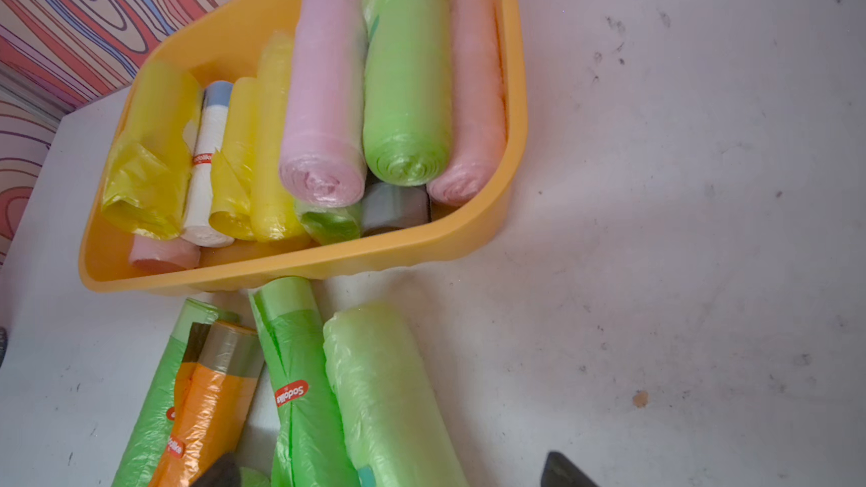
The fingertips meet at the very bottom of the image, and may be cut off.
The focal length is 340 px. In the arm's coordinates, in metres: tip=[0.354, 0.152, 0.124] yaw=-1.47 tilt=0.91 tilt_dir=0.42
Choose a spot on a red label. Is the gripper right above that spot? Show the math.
Red label: at (294, 391)
Spot straight below the gripper: (467, 450)
Error right in the image ≈ -0.094 m
Error up in the image ≈ 0.029 m
Image right, in the arm's axes = (cos(yaw), sin(yaw)) = (cos(-1.47), sin(-1.47)) = (0.101, -0.995)
Image up, in the arm's axes = (-sin(yaw), cos(yaw)) = (0.995, 0.101)
Move = error right * image right + error up * image up = -0.094 * (0.101, -0.995) + 0.029 * (0.995, 0.101) = (0.019, 0.096) m
Goal = tip + move = (0.354, 0.152) + (0.019, 0.096) = (0.373, 0.248) m
Distance to move = sqrt(0.019^2 + 0.096^2) = 0.098 m
Lined up (within 0.02 m)? 0.098 >= 0.02, so no
